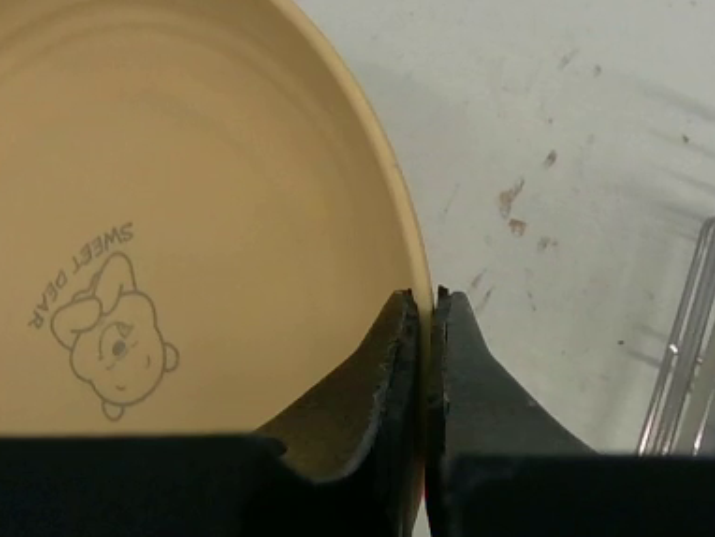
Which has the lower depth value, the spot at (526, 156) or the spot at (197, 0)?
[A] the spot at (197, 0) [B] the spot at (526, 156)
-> [A] the spot at (197, 0)
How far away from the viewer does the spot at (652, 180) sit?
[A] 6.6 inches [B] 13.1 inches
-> [B] 13.1 inches
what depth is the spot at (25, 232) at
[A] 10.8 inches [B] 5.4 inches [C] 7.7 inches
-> [C] 7.7 inches
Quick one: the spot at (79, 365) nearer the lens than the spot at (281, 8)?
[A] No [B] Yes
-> [A] No
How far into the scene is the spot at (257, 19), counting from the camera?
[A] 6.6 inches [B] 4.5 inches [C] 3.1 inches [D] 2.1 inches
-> [A] 6.6 inches
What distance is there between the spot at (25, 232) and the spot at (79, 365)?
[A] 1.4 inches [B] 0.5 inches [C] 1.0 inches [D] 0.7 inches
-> [A] 1.4 inches
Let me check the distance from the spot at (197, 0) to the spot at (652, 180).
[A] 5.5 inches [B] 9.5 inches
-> [B] 9.5 inches
